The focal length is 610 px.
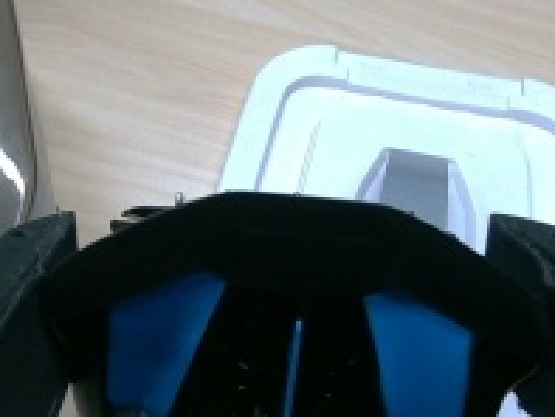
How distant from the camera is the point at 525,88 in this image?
1.024 feet

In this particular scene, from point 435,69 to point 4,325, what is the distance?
11.39 inches

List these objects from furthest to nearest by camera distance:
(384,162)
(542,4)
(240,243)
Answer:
(542,4) > (384,162) > (240,243)

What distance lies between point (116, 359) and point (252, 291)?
0.066 feet

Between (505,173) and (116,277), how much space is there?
254 mm

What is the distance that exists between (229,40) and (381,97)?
0.285 ft

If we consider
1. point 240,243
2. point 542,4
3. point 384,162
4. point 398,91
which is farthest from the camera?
point 542,4

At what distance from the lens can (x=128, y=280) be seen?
0.074 meters

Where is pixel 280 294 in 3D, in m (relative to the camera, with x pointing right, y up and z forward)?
(0.000, -0.011, 0.078)

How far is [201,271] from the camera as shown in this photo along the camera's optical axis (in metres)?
0.074

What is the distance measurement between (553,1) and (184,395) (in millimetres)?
353

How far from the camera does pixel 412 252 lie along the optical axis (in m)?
0.073

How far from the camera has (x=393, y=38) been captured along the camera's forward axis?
1.102 ft

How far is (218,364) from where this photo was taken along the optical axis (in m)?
0.081

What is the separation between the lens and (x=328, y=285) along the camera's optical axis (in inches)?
2.92

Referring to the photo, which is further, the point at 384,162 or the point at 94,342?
the point at 384,162

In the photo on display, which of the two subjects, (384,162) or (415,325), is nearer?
(415,325)

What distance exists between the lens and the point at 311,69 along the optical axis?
31.0 centimetres

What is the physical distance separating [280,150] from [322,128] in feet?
0.081

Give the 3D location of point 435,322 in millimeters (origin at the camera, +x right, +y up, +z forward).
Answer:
(19, -14, 76)

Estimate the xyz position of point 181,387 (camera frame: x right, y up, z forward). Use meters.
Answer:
(-0.013, -0.024, 0.080)

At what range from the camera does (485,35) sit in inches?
13.42

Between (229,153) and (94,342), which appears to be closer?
(94,342)
